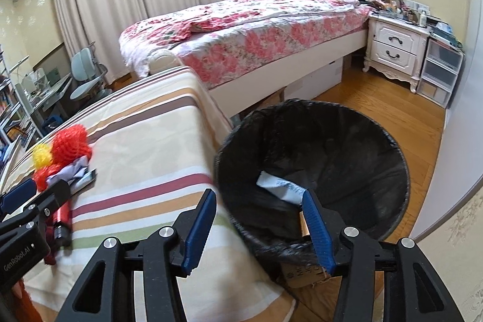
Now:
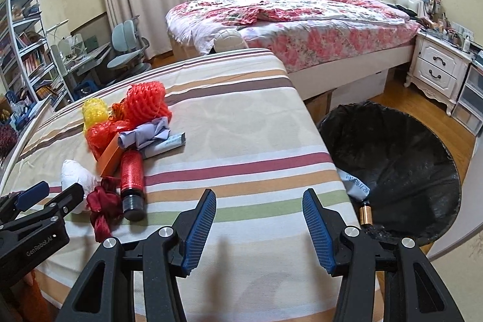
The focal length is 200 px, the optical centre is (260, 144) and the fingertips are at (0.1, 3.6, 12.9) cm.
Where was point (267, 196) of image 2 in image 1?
[143, 221]
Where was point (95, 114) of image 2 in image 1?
[39, 159]
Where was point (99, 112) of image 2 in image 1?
[43, 157]
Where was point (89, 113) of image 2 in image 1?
[35, 159]
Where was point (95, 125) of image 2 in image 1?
[38, 171]
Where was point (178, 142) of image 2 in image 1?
[88, 179]
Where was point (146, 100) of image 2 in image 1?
[64, 146]
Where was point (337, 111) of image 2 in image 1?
[253, 117]
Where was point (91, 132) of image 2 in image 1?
[35, 177]
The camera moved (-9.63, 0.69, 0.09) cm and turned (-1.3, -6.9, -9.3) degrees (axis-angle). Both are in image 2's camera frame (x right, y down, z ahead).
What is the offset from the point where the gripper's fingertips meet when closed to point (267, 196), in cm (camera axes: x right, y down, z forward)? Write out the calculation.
Same point in image 1: (143, 221)
Lens distortion: too large to triangulate
Depth ≈ 14.9 cm
Right of the camera = (x − centre x) × depth ÷ focal length = (267 − 260) × 14.9 ÷ 200 = 0.5 cm
Down from the camera = (y − centre y) × depth ÷ focal length = (196 − 144) × 14.9 ÷ 200 = 3.9 cm
From the fingertips = (right, down, depth) − fingertips = (0.5, 3.9, 14.9) − (0.1, 3.6, 12.9) = (0.4, 0.3, 2.0) cm
If I closed now, would that point be between the fingertips? no
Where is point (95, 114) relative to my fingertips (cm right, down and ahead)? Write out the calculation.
Same point in image 1: (39, 159)
Lens distortion: too large to triangulate
Depth ≈ 20.0 cm
Right of the camera ≈ -22.3 cm
Down from the camera ≈ -4.1 cm
From the fingertips = (right, down, depth) − fingertips = (-22.3, -4.1, 20.0) − (0.1, 3.6, 12.9) = (-22.4, -7.7, 7.1) cm
If I closed now, would that point be between the fingertips? no
